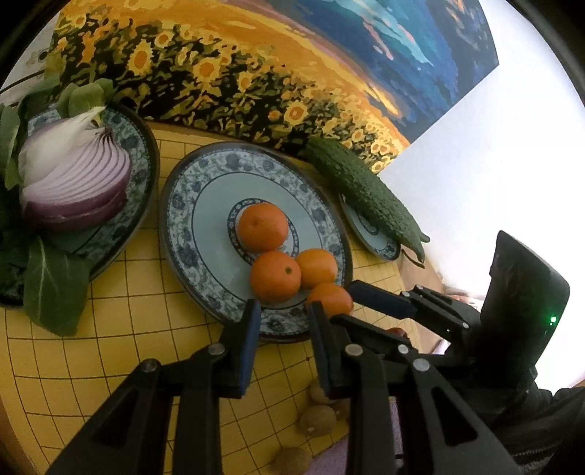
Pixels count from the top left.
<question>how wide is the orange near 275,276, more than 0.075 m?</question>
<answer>No.</answer>
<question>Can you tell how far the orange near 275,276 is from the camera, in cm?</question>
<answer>Roughly 13.5 cm from the viewpoint.</answer>
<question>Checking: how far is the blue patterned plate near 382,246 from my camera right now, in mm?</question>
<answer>It's about 305 mm away.</answer>
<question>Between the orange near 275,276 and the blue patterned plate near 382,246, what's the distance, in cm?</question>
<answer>Approximately 22.8 cm.</answer>
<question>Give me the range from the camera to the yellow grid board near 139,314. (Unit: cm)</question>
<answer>Around 10.6 cm.</answer>
